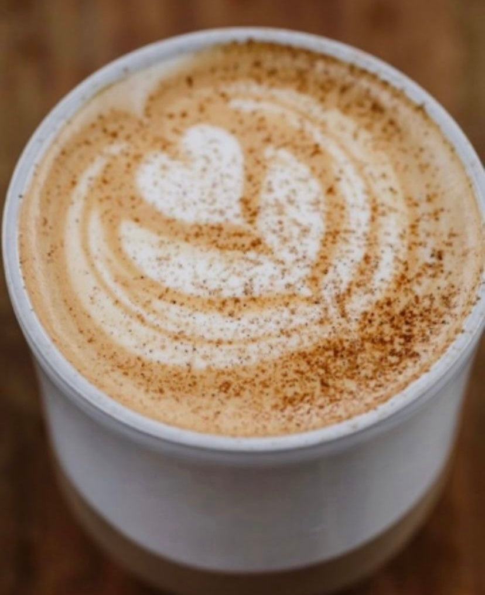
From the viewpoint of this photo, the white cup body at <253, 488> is 33.8 cm away.
